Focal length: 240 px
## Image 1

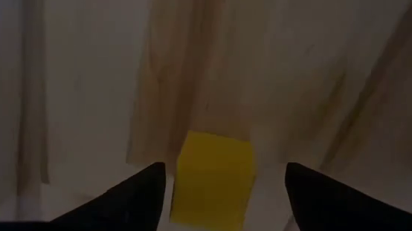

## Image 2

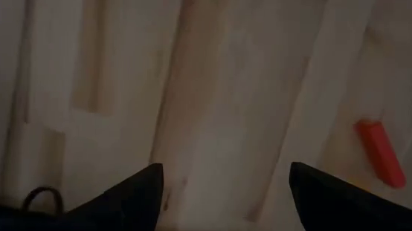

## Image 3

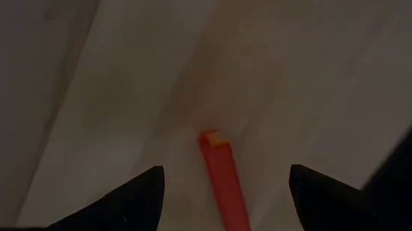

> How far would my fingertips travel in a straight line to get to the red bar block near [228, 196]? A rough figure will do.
19 mm
